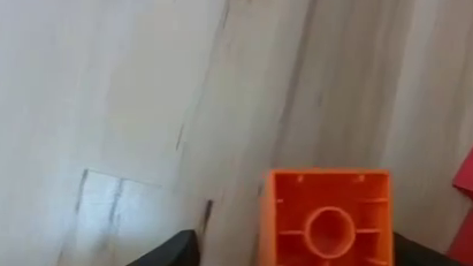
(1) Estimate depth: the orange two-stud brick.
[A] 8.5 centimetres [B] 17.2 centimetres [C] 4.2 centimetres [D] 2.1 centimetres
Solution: A
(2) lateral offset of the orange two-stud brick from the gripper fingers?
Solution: Right 0.8 centimetres.
